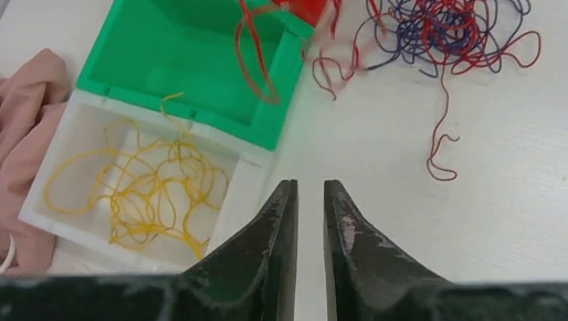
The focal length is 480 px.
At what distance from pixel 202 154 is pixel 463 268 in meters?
0.250

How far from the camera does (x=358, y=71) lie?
1.439 feet

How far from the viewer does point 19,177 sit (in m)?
0.448

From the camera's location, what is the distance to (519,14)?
40.4cm

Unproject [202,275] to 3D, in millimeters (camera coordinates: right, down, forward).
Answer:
(-13, 18, 79)

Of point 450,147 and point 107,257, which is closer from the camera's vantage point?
point 450,147

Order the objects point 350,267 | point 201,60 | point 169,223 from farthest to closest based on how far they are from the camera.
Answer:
point 201,60, point 169,223, point 350,267

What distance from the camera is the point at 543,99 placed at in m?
0.384

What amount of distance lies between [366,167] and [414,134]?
51 millimetres

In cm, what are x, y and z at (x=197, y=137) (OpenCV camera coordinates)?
(-7.0, -1.9, 39.4)

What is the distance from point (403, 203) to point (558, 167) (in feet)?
0.417

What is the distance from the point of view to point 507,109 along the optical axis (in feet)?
1.282

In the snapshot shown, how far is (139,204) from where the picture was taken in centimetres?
46.7

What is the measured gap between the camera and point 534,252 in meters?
0.363

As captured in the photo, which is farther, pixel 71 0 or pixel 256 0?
pixel 71 0

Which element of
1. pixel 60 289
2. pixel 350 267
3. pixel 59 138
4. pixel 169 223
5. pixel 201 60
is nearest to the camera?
pixel 60 289

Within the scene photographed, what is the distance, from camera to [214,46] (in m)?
0.486

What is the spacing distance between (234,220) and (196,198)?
0.215 feet

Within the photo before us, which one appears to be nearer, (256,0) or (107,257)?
(256,0)

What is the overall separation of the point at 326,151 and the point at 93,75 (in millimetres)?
219

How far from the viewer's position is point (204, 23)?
1.567 feet

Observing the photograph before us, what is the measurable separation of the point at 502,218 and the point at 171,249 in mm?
283

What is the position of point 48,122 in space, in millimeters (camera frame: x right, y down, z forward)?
(-223, -36, 465)
